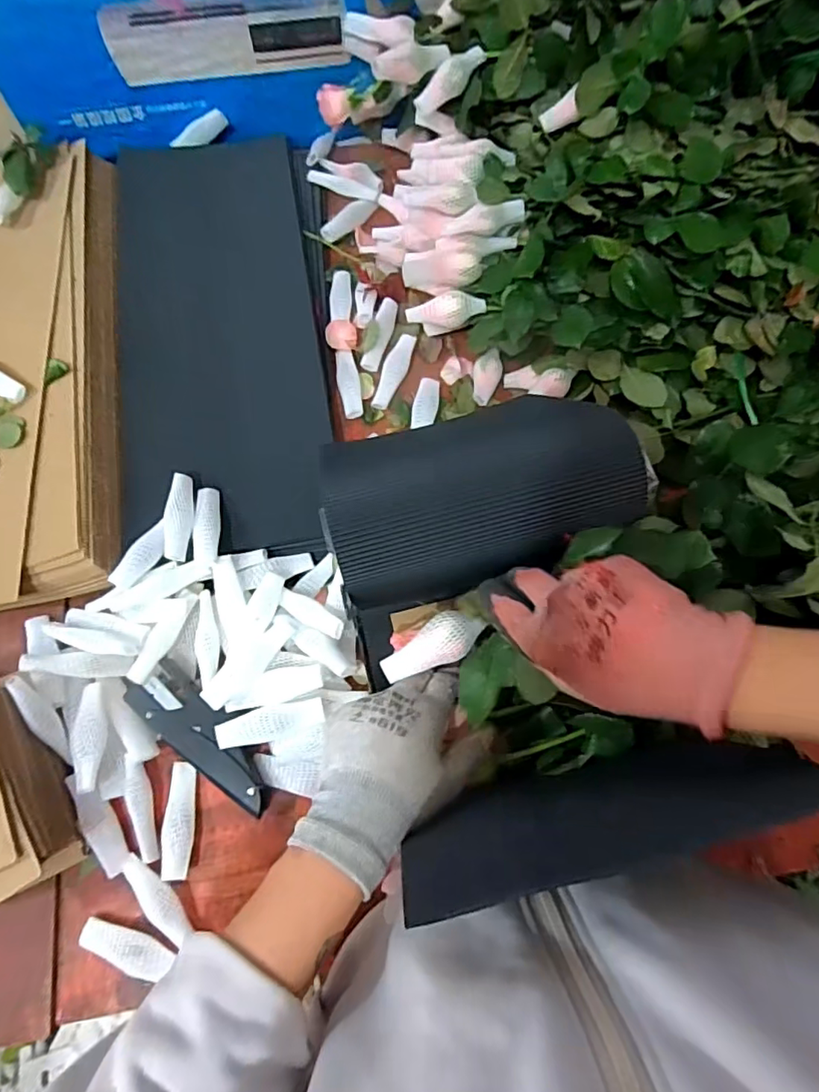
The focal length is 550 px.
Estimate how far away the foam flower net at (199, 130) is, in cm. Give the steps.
Opposite edges: (172, 147), (224, 114)
Actual span ≈ 8.0 cm
Span in the image = √((224 − 172)² + (147 − 114)²) = 62 px
Distance from the camera = focal length × actual span / span in the image = 550 × 8.0 / 62 = 71.0 cm
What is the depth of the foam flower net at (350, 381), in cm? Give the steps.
Opposite edges: (342, 351), (356, 419)
Actual span ≈ 7.6 cm
Span in the image = √((356 − 342)² + (419 − 351)²) = 69 px
Distance from the camera = focal length × actual span / span in the image = 550 × 7.6 / 69 = 60.6 cm
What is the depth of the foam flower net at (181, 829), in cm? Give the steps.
Opposite edges: (184, 762), (171, 883)
Actual span ≈ 10.2 cm
Span in the image = √((184 − 171)² + (883 − 762)²) = 122 px
Distance from the camera = focal length × actual span / span in the image = 550 × 10.2 / 122 = 46.0 cm
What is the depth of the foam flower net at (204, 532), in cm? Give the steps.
Opposite edges: (213, 488), (204, 565)
Actual span ≈ 7.3 cm
Span in the image = √((213 − 204)² + (565 − 488)²) = 78 px
Distance from the camera = focal length × actual span / span in the image = 550 × 7.3 / 78 = 51.5 cm
